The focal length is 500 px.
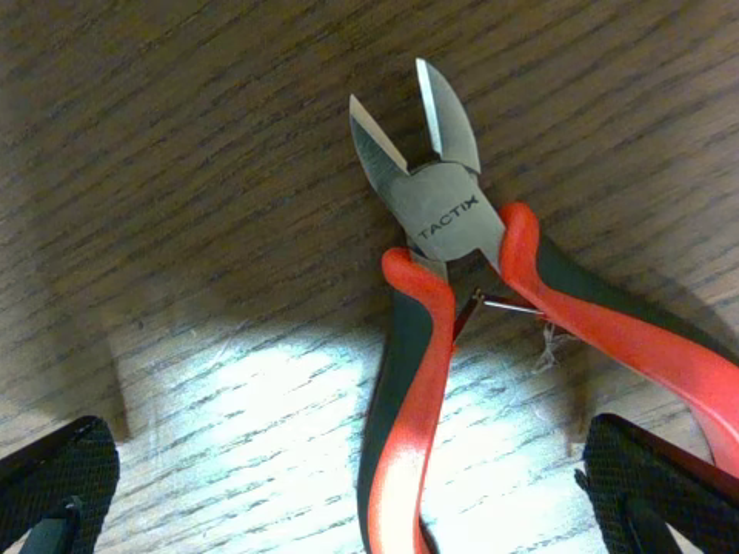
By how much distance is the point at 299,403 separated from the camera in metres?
0.098

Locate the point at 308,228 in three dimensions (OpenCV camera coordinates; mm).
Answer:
(-11, -8, 86)

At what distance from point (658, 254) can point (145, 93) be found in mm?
91

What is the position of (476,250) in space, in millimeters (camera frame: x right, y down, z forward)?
(18, -5, 87)

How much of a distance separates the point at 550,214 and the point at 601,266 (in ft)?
0.045

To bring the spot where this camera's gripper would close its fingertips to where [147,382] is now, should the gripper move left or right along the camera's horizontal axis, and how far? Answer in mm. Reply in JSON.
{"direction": "left", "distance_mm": 38}

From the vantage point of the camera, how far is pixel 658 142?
0.274 feet

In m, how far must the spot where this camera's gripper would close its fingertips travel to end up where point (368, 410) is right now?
0.011

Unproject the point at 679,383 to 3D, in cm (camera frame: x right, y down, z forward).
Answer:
(5.1, 1.8, 8.5)

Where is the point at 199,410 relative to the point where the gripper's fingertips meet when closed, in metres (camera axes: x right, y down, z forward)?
(-0.028, -0.008, 0.003)

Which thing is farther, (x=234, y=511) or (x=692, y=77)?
(x=234, y=511)

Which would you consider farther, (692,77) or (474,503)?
(474,503)

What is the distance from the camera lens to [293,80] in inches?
3.07

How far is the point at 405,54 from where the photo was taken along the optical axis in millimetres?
77

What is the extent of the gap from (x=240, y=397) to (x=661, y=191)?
0.276ft

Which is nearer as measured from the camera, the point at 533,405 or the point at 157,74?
the point at 157,74

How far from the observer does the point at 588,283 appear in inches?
3.19

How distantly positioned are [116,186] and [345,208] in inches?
1.54

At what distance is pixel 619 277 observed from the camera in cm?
9.1

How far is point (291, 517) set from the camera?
0.352 ft

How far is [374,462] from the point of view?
91 millimetres

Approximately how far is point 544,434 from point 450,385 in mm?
23

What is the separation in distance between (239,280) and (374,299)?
0.081 feet

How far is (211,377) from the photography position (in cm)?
9.5
